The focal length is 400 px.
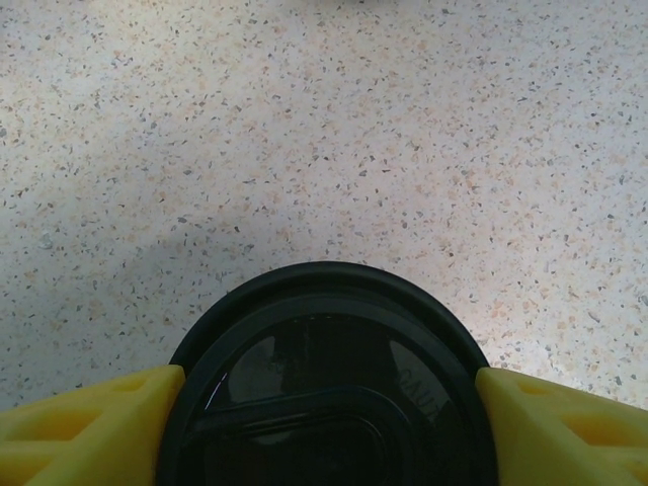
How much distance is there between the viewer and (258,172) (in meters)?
0.209

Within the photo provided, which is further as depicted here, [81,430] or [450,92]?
[450,92]

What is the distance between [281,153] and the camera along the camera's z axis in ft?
0.691

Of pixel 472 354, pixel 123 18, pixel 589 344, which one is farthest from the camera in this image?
pixel 123 18

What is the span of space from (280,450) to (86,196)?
0.184 m

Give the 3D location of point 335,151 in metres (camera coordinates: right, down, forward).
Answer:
(0.006, -0.048, 0.210)

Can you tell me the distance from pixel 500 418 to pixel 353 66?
0.642 feet

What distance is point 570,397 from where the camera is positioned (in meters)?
0.073

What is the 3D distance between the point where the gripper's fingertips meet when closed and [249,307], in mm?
28

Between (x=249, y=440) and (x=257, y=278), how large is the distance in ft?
0.123

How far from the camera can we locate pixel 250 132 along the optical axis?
0.214 meters

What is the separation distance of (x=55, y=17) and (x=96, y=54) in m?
0.038

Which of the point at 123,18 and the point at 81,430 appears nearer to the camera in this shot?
the point at 81,430

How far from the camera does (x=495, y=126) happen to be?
8.26 inches

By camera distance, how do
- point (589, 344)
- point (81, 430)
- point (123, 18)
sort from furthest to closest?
point (123, 18) > point (589, 344) > point (81, 430)

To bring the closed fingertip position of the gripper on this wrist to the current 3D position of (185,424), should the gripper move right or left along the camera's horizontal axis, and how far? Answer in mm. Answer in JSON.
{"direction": "left", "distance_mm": 30}

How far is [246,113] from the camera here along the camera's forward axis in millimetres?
216

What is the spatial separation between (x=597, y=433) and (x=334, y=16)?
0.232 meters

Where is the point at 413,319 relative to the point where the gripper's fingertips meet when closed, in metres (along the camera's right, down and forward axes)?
(0.020, -0.016, 0.001)

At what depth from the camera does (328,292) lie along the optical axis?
9.8cm

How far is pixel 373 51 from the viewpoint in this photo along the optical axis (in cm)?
22.1

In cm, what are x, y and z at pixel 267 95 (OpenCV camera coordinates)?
(-3.1, -8.1, 21.8)

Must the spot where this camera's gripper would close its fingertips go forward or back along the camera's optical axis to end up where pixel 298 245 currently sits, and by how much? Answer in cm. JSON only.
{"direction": "forward", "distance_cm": 10.7}

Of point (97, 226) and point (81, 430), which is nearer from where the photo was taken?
point (81, 430)

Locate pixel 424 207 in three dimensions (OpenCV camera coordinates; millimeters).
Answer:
(52, -18, 202)

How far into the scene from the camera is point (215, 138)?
214mm

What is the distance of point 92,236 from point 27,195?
45 mm
